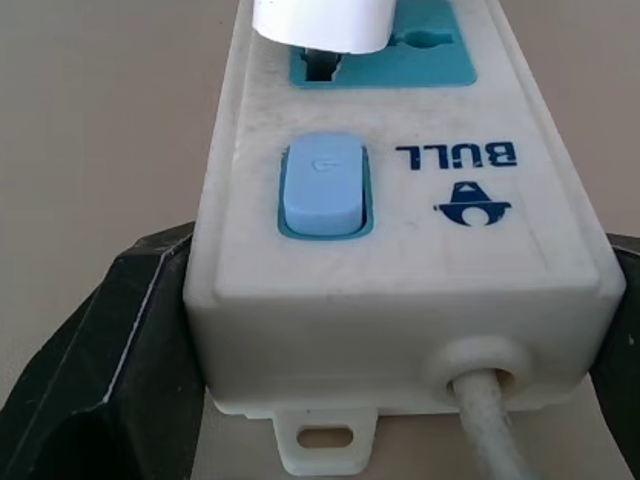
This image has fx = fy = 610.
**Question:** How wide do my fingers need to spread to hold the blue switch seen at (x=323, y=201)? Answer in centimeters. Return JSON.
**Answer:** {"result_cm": 1.0}

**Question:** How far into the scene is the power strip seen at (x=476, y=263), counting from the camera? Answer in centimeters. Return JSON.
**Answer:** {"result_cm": 7.5}

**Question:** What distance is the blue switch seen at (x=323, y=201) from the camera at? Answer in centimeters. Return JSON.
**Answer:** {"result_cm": 7.8}

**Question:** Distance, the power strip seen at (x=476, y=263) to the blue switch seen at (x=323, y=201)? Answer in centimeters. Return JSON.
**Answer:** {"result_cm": 2.1}

